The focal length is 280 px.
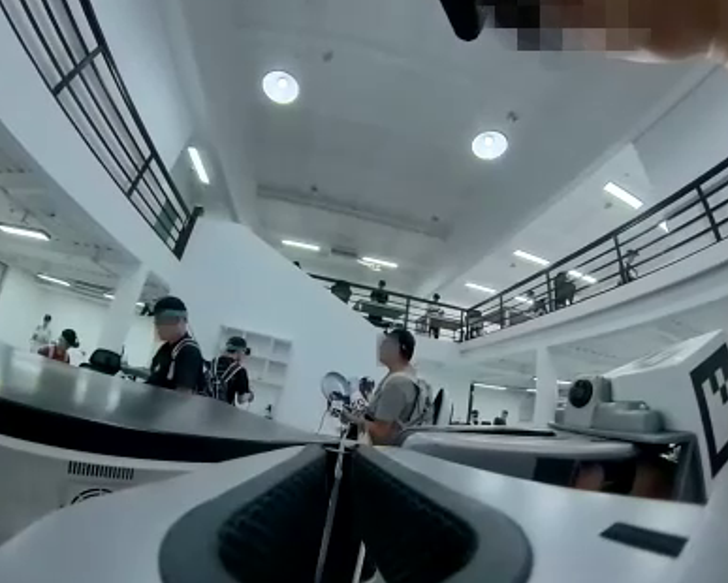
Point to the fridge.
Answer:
(12, 403)

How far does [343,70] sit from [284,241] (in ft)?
13.673

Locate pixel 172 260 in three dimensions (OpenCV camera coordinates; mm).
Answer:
(-2864, -492, 3700)

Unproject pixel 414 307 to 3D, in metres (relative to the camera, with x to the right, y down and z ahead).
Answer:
(1.153, 0.359, 6.396)

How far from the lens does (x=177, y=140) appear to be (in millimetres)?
3380

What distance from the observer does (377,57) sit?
10.181 feet

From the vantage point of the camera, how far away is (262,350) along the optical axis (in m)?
3.744

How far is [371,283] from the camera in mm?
6806

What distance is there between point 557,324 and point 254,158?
226.10 inches

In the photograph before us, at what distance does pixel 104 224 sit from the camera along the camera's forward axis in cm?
222.7

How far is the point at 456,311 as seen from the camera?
21.235ft

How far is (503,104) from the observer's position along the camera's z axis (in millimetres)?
3382

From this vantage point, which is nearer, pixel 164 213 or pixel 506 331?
pixel 164 213

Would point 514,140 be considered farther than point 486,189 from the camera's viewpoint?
No

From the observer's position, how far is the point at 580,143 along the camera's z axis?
138.50 inches

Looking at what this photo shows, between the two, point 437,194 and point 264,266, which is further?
point 437,194

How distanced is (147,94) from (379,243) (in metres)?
5.210

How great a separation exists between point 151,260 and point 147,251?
15.4 centimetres
